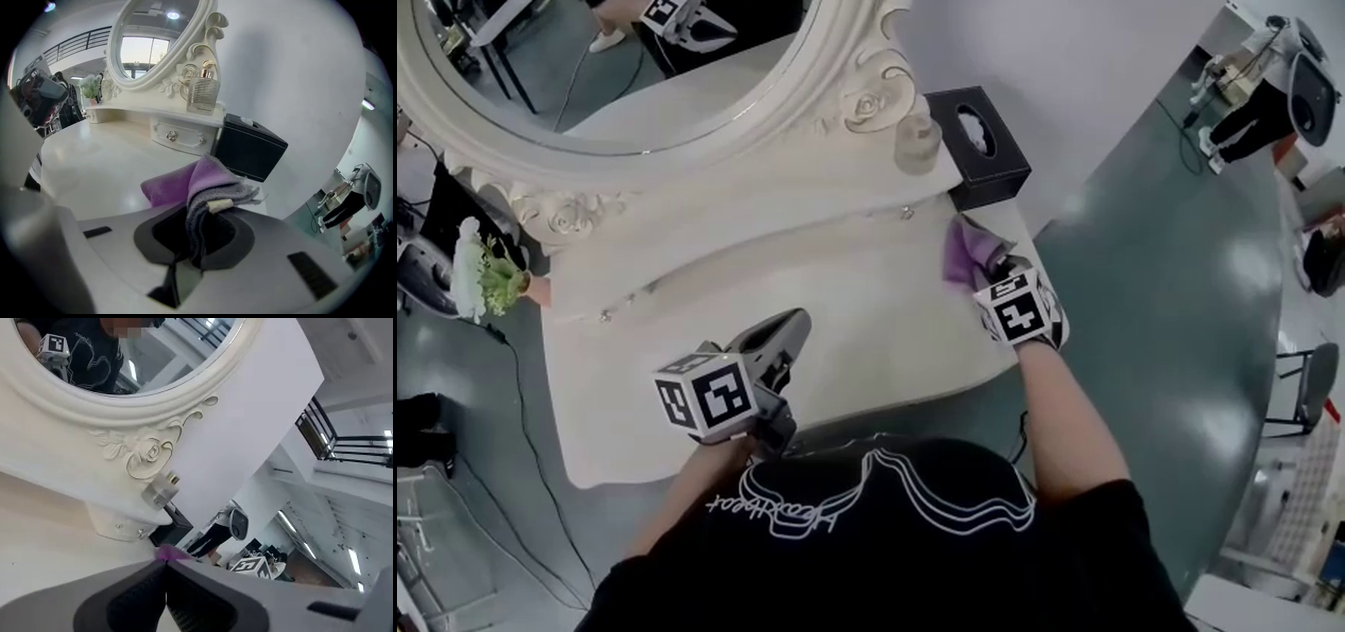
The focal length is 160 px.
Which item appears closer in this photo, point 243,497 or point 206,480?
point 206,480

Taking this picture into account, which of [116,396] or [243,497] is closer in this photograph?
[116,396]

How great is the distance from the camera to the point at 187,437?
427 mm

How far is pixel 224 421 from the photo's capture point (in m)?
0.483

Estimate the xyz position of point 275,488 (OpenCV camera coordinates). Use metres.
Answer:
(1.990, 0.316, 3.958)

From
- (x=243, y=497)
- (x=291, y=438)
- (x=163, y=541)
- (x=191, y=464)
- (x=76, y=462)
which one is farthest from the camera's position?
(x=243, y=497)

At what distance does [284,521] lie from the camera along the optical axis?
4.170m

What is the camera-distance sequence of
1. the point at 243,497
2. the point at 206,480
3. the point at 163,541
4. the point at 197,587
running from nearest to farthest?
the point at 197,587 → the point at 163,541 → the point at 206,480 → the point at 243,497

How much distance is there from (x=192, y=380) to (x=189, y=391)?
3.8 centimetres

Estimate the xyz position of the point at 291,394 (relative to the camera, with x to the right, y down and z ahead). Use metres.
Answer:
(0.451, -0.372, 0.679)

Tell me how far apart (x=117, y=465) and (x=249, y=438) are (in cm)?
50.0

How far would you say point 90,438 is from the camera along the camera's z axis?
0.828ft

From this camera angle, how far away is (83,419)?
0.214 metres

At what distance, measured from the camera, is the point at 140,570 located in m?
0.081

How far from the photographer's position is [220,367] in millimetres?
366

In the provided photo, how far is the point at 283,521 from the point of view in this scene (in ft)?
13.671

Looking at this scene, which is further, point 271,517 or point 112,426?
point 271,517

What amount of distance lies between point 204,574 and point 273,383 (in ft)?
2.194

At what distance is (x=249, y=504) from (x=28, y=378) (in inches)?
158.46

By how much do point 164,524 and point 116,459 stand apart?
194mm

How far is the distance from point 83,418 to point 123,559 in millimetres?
276

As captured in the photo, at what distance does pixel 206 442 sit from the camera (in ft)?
1.587

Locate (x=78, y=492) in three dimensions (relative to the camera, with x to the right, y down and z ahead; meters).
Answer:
(-0.160, 0.023, 0.181)
